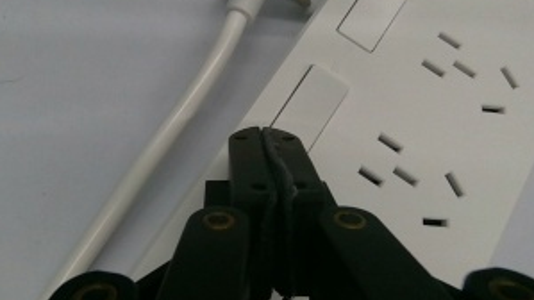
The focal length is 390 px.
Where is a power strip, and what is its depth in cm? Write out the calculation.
Pixel: (418, 84)
Edges: (316, 12), (533, 160)
Apparent span = sqrt((533 - 316)**2 + (160 - 12)**2) = 263 px
True span ~ 8.3 cm
Depth = focal length * true span / apparent span = 390 * 8.3 / 263 = 12.3 cm
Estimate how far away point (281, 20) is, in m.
0.152
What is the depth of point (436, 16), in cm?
13.0
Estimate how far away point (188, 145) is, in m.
0.137
